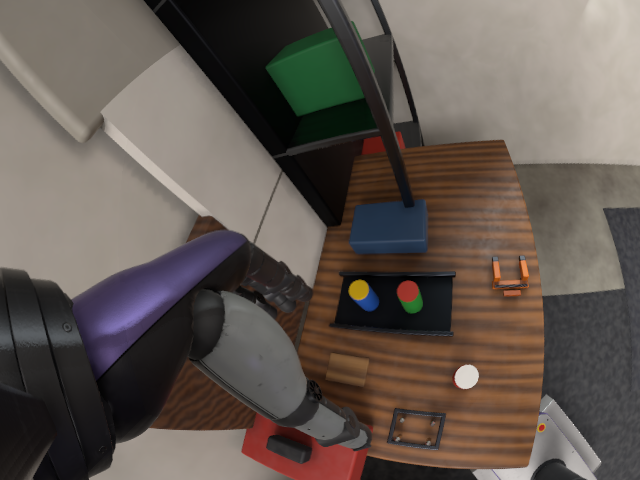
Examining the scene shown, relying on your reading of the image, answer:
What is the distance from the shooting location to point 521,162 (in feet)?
5.36

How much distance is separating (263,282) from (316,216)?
82.0 cm

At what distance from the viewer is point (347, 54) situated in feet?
1.50

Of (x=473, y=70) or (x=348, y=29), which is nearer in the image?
(x=348, y=29)

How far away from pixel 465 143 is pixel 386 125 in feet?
2.22

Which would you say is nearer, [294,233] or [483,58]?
[294,233]

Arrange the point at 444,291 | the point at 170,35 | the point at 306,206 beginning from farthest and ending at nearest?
1. the point at 306,206
2. the point at 444,291
3. the point at 170,35

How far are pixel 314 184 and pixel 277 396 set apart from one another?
33.04 inches

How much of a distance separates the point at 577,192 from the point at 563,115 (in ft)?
2.02

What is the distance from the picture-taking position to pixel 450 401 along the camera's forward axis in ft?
1.89

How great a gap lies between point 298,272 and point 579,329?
171.3 centimetres

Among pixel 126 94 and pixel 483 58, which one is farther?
pixel 483 58

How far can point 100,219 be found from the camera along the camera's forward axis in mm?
417

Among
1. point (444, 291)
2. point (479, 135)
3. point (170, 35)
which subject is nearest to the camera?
point (170, 35)

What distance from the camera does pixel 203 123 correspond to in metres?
0.56

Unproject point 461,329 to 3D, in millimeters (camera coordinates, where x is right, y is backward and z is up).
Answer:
(435, -675, -275)

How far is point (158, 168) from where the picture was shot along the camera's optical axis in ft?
1.53

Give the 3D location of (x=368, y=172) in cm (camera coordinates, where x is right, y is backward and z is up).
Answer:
(23.4, -119.4, 32.5)

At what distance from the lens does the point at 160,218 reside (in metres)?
0.56

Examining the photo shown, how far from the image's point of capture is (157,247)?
1.808 feet

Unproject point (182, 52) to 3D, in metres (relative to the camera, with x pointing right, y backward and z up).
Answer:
(-0.355, -0.472, 0.484)

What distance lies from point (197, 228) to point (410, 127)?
58.99 inches

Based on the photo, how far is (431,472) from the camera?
0.94m
